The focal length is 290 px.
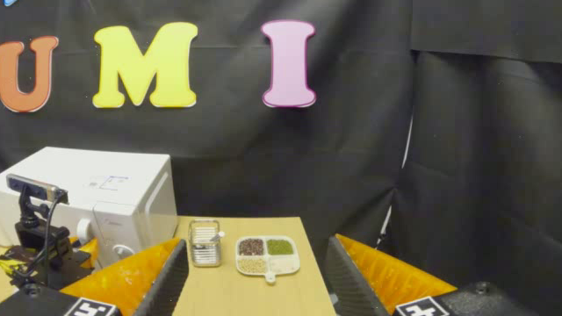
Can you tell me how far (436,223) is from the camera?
32.99 inches

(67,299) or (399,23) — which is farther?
(399,23)

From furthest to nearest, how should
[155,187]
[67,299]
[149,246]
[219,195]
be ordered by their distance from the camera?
1. [219,195]
2. [155,187]
3. [149,246]
4. [67,299]

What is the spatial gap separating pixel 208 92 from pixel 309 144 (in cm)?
38.6

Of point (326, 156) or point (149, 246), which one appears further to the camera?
point (326, 156)

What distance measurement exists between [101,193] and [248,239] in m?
0.44

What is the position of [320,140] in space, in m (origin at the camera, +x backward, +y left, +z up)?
(-0.950, -0.136, 0.067)

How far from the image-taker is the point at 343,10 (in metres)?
0.78

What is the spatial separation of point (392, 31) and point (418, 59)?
14.0cm

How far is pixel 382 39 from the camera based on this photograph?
837 millimetres

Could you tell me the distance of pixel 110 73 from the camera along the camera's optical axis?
2.531 ft

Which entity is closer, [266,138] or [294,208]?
[266,138]

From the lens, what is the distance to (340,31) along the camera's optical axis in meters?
0.81

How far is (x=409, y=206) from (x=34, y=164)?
123.0 cm

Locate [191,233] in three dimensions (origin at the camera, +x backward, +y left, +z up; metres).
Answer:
(-0.683, 0.225, -0.228)

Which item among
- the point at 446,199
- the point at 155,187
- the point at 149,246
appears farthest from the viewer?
the point at 446,199

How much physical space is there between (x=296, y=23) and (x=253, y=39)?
0.15 metres

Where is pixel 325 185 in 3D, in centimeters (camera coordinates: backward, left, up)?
(-101.7, -16.2, -11.5)

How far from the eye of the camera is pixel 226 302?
543 mm

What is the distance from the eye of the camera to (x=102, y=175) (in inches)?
21.99

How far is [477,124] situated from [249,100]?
70.5 centimetres

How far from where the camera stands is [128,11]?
706 mm

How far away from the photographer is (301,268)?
68.2cm
